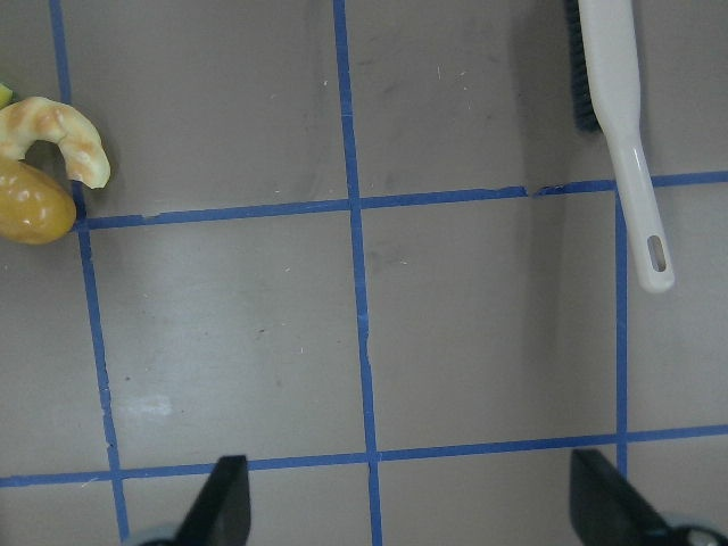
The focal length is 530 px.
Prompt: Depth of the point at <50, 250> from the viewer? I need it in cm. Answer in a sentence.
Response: The point at <50, 250> sits 47.5 centimetres from the camera.

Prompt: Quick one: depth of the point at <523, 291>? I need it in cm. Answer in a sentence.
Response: Relative to the camera, the point at <523, 291> sits at a depth of 48.2 centimetres.

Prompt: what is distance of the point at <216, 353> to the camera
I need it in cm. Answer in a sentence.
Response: The point at <216, 353> lies at roughly 48.7 centimetres from the camera.

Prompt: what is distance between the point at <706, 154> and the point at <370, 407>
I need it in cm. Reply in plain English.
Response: Straight-line distance, the point at <706, 154> to the point at <370, 407>: 38.0 centimetres.

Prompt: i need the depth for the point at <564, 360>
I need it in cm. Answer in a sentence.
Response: Seen from the camera, the point at <564, 360> lies at a depth of 49.1 centimetres.

